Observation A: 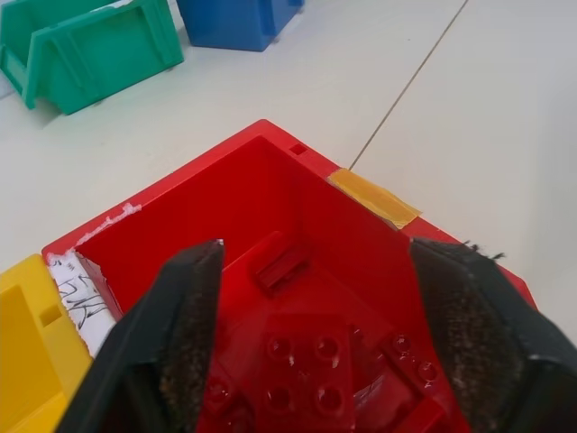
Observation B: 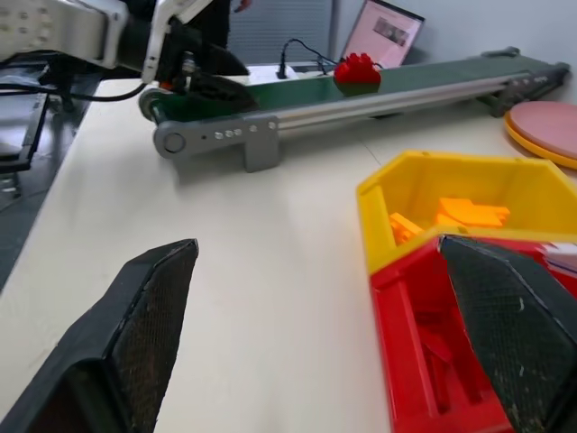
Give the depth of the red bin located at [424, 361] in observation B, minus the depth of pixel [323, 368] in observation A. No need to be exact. 76 mm.
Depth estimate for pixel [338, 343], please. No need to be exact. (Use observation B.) ~256 mm.
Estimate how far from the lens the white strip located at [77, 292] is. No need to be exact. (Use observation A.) ~126 mm.
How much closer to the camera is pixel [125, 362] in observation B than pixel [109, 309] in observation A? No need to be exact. 61 mm.
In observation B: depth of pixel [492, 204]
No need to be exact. ~350 mm.
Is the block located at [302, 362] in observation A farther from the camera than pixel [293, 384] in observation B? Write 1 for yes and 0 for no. 0
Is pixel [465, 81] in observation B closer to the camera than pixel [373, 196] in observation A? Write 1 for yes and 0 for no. 0
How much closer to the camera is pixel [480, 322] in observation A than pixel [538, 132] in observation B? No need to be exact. 434 mm.
